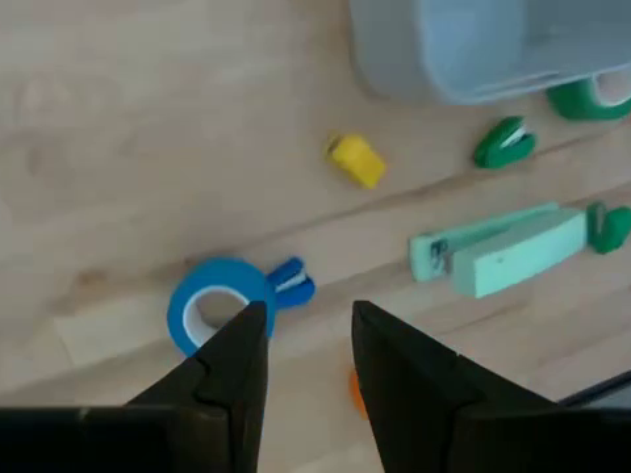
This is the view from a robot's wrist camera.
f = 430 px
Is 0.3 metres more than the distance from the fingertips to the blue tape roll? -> Yes.
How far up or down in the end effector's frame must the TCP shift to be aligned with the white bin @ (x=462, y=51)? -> Up by 0.077 metres.
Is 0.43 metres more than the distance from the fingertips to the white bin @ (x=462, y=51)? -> Yes.
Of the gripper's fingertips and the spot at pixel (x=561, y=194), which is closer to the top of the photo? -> The spot at pixel (x=561, y=194).
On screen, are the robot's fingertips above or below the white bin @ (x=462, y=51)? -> Below.
